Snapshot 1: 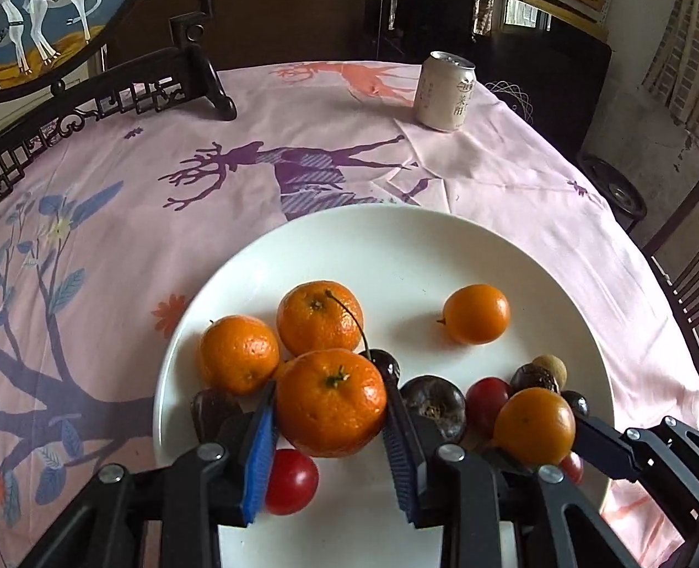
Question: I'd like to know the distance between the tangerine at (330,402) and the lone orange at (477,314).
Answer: 10.8 cm

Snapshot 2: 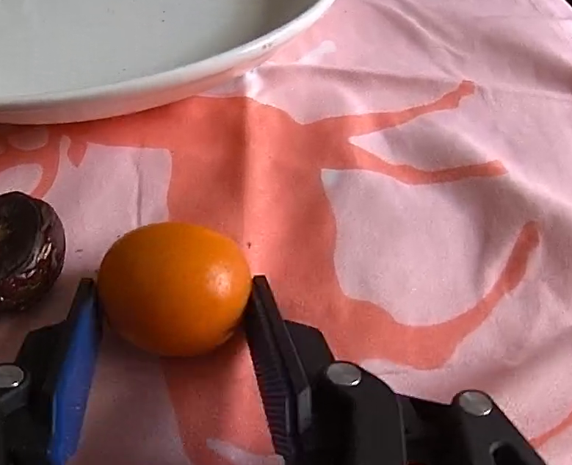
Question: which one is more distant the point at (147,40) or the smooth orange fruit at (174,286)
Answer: The point at (147,40)

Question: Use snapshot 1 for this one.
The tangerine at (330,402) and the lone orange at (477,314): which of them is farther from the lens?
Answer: The lone orange

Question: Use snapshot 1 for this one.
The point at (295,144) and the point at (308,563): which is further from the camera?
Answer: The point at (295,144)

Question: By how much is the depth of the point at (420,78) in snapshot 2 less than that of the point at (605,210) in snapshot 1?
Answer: 11.5 cm

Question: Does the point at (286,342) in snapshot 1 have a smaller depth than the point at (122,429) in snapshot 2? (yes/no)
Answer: No

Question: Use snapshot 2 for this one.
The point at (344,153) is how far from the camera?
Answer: 16.6 cm

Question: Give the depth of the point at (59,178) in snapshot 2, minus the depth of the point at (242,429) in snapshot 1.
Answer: 6.0 cm

